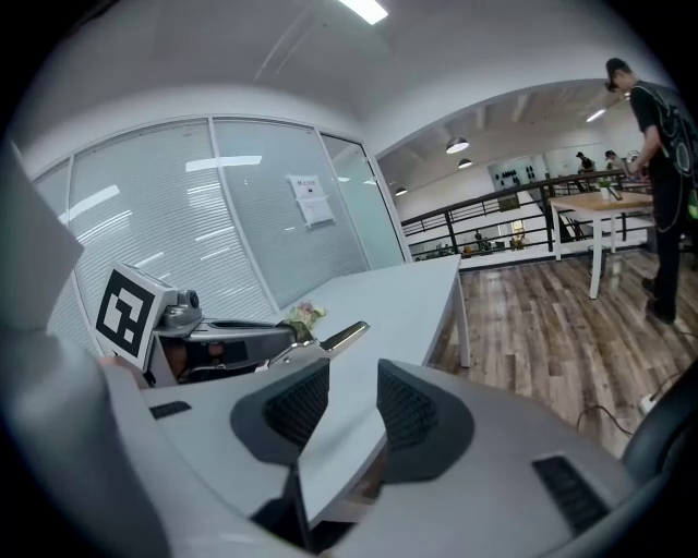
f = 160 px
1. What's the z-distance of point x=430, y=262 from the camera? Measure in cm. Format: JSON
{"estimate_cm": 81.8}
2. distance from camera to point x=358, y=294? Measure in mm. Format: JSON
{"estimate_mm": 790}
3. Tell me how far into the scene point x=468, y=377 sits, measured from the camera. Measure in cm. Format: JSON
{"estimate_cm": 81.7}
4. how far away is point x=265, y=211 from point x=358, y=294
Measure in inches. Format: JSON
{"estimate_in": 35.7}
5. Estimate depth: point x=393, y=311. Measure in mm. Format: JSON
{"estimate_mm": 511}
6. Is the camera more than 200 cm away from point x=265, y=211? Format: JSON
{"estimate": false}
